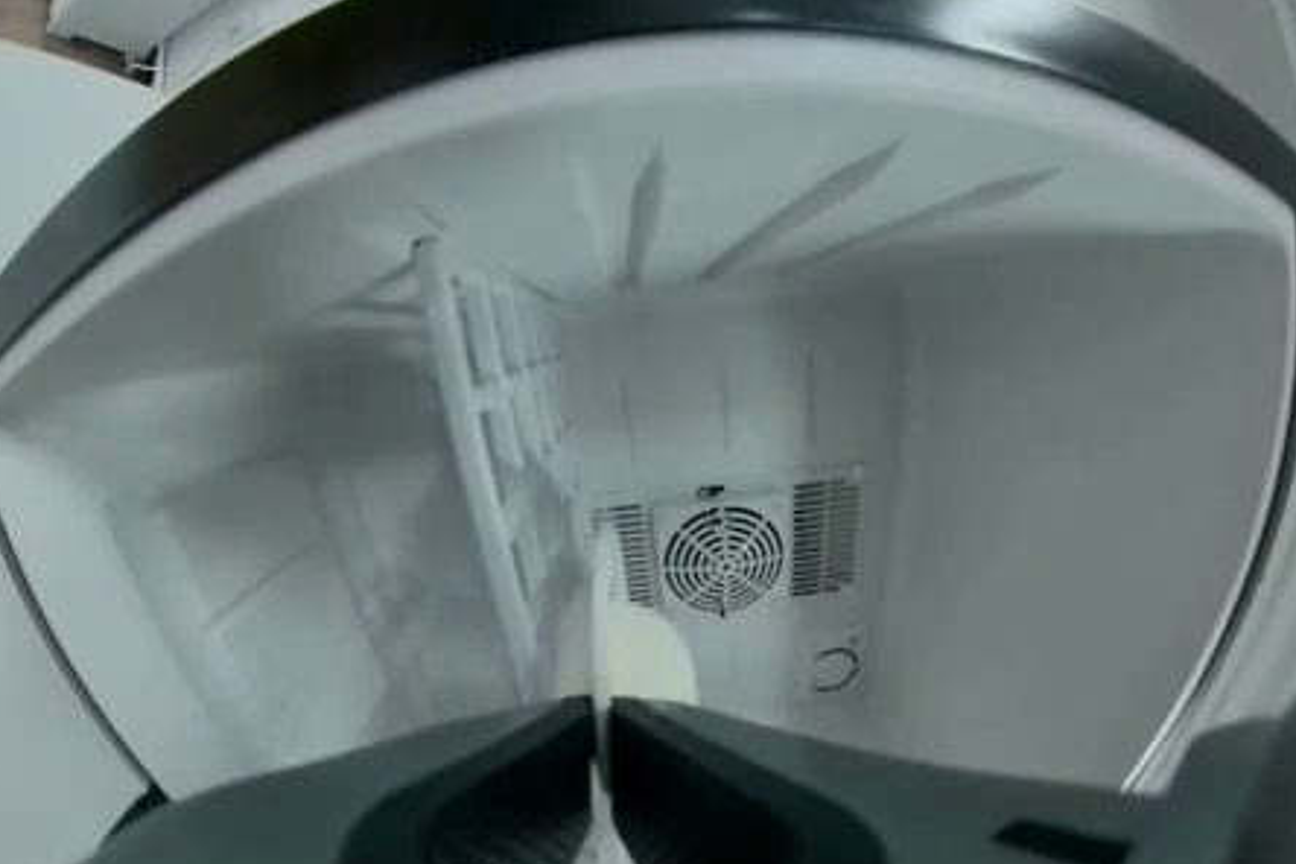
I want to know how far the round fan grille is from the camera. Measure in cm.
28.1cm, roughly.
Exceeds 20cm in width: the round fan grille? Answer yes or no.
No
